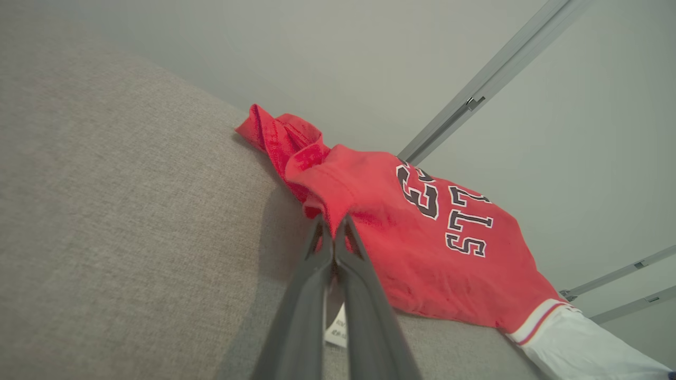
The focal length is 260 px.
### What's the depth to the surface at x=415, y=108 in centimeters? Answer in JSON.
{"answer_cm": 54.4}

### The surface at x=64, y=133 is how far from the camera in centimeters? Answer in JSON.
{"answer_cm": 13.5}

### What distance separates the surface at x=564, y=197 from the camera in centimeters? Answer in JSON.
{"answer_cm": 69.9}

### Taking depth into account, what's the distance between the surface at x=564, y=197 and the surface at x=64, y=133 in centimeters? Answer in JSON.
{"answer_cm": 96.5}

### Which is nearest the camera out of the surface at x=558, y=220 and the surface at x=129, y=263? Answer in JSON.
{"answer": "surface at x=129, y=263"}

